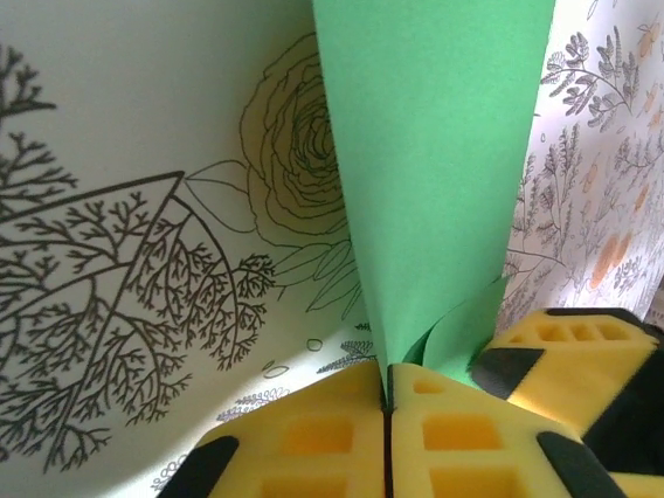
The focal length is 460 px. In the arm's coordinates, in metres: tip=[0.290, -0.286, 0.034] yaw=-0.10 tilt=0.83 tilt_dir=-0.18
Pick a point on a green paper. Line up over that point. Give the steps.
Green paper: at (433, 125)
Where the gripper would land: (326, 342)
Gap right in the image ≈ 0.028 m
Gap up in the image ≈ 0.046 m
Image right, in the arm's axes = (cos(yaw), sin(yaw)) = (cos(-0.10), sin(-0.10)) = (0.995, -0.100)
Image up, in the arm's axes = (-sin(yaw), cos(yaw)) = (0.100, 0.995)
Move = gap right · image right + gap up · image up = 0.028 · (0.995, -0.100) + 0.046 · (0.100, 0.995) = (0.032, 0.043) m
Target = tip + move = (0.290, -0.286) + (0.032, 0.043) = (0.322, -0.243) m
Length of the move = √(0.032² + 0.043²) = 0.054 m
Lined up already (within 0.02 m)? 0.054 ≥ 0.02, so no
